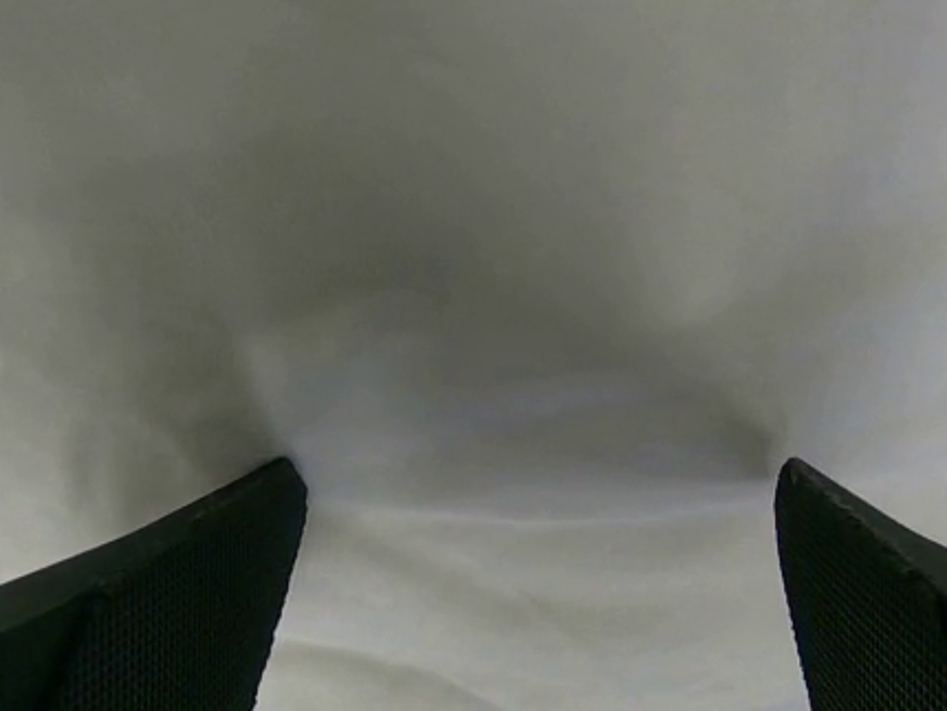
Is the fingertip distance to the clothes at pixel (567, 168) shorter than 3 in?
Yes.
